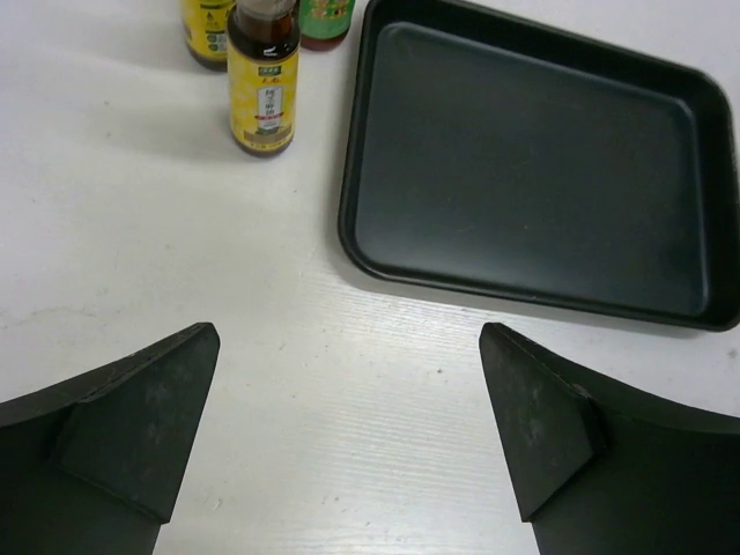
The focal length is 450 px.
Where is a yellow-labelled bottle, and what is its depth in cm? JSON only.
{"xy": [263, 31], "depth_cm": 21.0}
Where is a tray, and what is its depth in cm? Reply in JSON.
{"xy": [533, 162], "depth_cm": 37.1}
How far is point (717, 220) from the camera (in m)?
0.39
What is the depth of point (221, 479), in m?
0.27
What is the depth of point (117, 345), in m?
0.28
